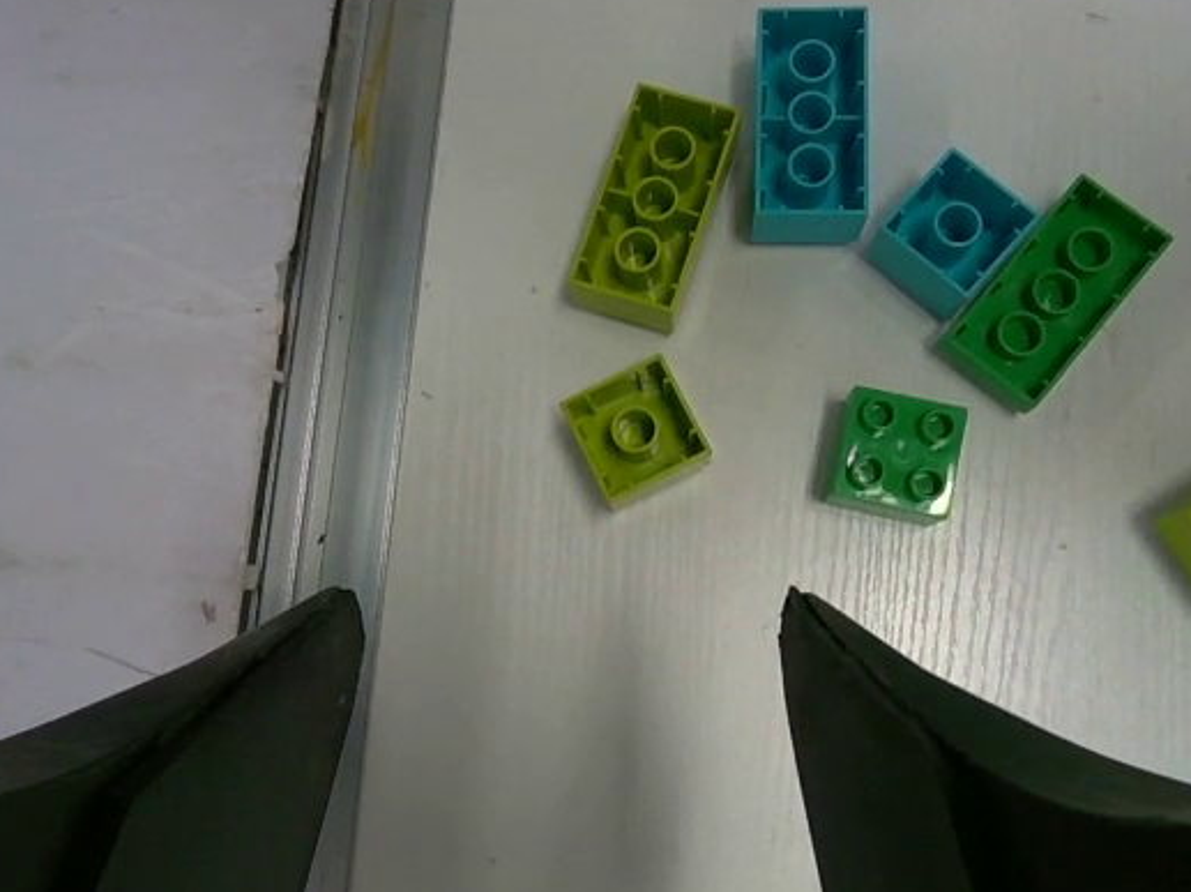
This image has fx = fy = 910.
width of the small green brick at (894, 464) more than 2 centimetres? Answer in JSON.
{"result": true}
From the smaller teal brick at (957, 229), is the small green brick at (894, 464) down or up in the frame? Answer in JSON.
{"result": "down"}
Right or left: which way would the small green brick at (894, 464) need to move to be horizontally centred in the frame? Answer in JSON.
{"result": "left"}
